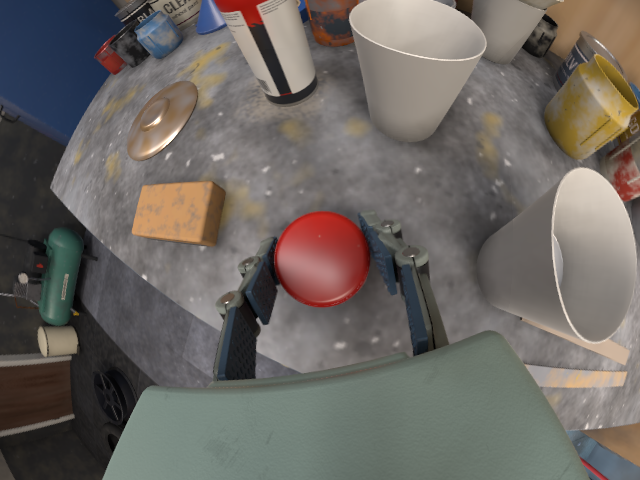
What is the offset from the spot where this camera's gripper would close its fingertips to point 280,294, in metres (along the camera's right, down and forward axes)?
(-0.035, 0.041, 0.040)

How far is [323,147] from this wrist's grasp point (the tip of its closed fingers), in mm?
114

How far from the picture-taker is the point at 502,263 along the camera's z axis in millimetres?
132

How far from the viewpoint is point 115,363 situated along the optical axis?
113.8 centimetres

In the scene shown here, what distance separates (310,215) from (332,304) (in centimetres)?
5.9

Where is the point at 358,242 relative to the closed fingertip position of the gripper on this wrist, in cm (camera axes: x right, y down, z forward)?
(2.4, -0.5, -1.7)

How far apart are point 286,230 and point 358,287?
60 mm

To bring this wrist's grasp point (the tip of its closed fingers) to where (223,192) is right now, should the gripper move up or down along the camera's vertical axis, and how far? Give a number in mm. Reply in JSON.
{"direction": "up", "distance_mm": 54}

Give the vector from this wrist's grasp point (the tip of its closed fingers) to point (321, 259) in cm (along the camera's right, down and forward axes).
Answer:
(0.0, 0.5, -1.5)

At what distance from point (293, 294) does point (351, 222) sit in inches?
2.34

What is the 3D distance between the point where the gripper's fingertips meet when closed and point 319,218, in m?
0.02

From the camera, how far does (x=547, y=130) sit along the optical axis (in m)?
0.19

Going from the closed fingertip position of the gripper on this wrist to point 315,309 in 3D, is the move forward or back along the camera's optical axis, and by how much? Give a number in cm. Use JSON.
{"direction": "forward", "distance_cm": 3.3}

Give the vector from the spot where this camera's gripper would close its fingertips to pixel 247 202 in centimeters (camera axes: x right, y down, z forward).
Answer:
(-7.2, -4.4, 6.2)

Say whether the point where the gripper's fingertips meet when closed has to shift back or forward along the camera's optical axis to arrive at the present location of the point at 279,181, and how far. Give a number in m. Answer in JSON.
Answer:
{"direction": "forward", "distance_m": 0.060}

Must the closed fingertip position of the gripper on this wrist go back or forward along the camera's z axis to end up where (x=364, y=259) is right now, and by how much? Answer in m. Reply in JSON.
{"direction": "back", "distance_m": 0.020}

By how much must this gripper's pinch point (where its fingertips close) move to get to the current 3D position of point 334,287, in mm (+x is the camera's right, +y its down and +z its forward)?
(8, 23, -20)

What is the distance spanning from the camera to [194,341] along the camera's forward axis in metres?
1.07

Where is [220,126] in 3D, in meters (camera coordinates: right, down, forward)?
(-0.120, -0.137, 0.260)

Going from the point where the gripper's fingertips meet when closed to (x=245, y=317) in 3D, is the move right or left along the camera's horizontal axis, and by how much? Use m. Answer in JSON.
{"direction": "left", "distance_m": 0.039}
